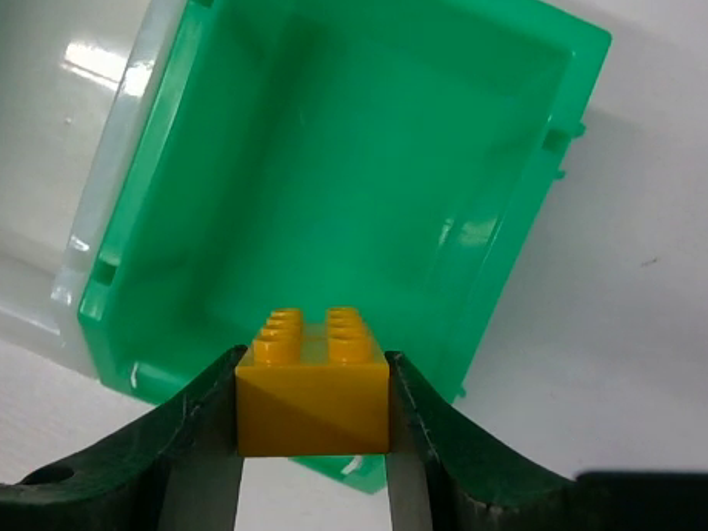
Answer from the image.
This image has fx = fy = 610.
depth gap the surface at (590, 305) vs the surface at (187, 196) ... 5.1 cm
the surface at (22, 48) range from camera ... 25.6 cm
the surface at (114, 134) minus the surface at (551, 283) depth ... -7.8 cm
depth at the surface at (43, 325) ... 22.5 cm
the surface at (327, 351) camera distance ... 13.6 cm
